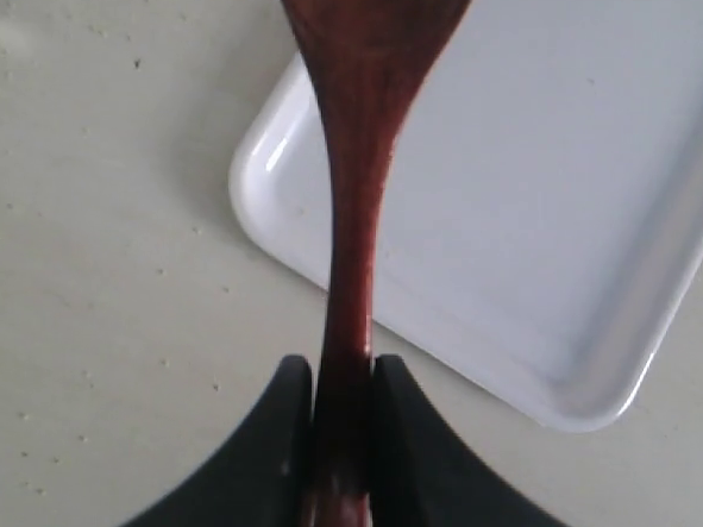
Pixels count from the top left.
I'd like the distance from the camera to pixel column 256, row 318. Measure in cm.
Approx. 24.8 cm.
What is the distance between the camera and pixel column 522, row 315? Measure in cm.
Approx. 26.5 cm.
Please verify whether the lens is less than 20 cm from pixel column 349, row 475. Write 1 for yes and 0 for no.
1
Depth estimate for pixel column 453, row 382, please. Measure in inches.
Approx. 10.2 in.
